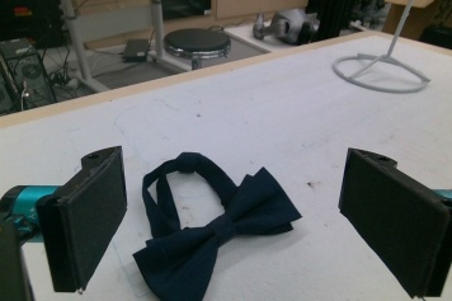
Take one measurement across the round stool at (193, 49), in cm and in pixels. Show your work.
Actual size ≈ 28.2 cm
Edge pixels: (165, 49), (229, 49)
Size in pixels = 229 - 165 = 64 px
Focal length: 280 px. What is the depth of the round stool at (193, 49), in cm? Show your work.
Distance from the camera = focal length × actual size / size in pixels = 280 × 28.2 / 64 = 123.4 cm
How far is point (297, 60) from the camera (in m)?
0.48
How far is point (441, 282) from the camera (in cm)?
6.5
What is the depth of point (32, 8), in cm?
205.0
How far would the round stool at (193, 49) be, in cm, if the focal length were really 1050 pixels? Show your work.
Distance from the camera = focal length × actual size / size in pixels = 1050 × 28.2 / 64 = 462.7 cm
